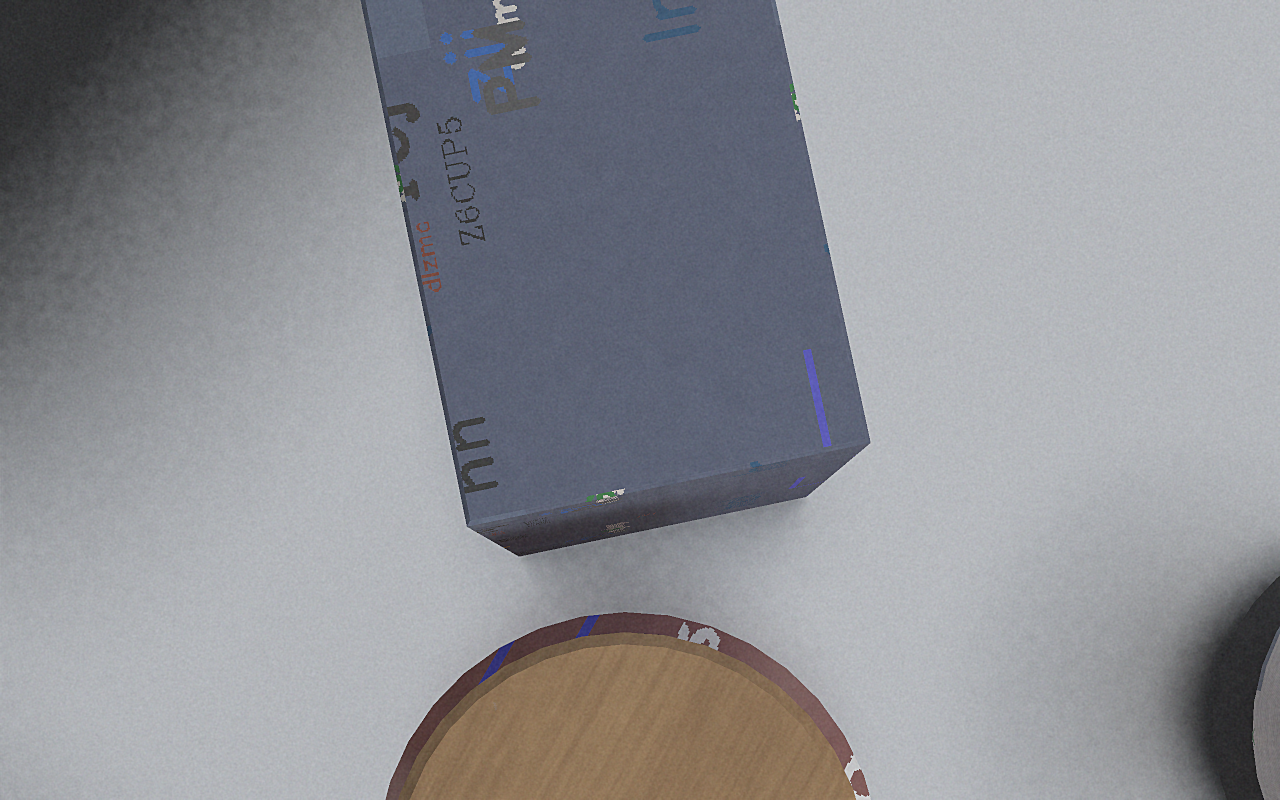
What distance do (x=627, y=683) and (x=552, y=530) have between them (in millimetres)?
60

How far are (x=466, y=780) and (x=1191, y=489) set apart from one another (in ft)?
0.721

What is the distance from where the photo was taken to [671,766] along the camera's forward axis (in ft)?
1.463

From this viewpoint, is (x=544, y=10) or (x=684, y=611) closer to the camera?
(x=544, y=10)

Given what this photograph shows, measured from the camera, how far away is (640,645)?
0.448m

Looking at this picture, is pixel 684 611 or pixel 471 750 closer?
pixel 471 750

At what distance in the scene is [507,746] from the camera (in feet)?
1.464

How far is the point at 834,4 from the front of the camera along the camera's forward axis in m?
0.608

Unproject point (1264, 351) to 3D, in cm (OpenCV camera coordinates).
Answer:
(14.0, -1.1, 60.1)

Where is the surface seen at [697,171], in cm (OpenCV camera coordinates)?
(0.9, -3.7, 42.8)

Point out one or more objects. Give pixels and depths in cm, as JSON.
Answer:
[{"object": "box", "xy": [616, 260], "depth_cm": 42.7}]

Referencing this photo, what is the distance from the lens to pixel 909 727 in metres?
0.594

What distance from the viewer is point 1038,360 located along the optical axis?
0.601 metres

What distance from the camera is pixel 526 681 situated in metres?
0.447

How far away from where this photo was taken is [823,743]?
447mm

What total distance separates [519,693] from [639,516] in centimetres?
7.9

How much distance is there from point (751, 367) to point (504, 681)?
0.069 metres
